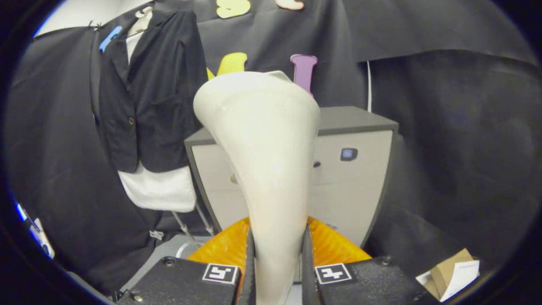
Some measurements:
depth to the hanging jacket @ column 152, row 94 (millimeters) = 472
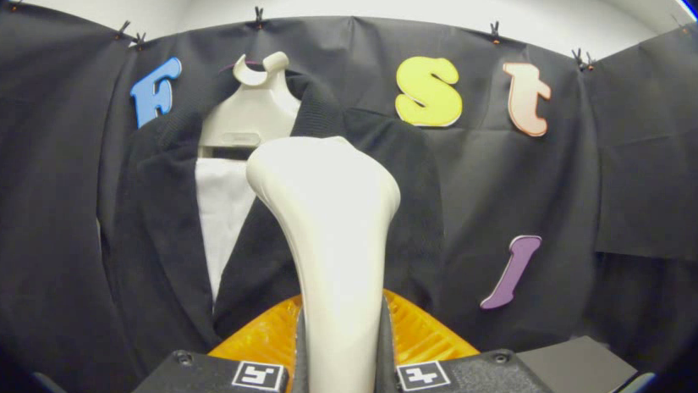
depth to the white shirt panel @ column 222, row 209 (millimeters) = 249
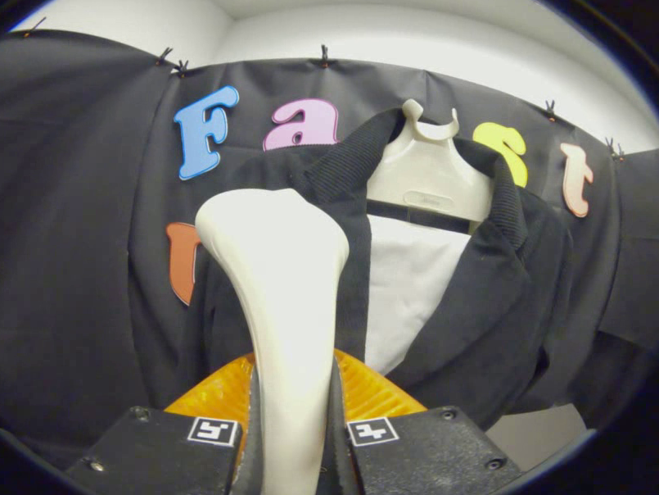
depth to the spot at column 103, row 116 (millimeters) = 452
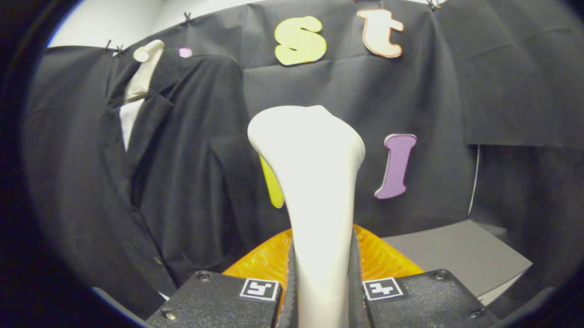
depth to the white garment steamer @ column 314, row 199 (millimeters) = 123
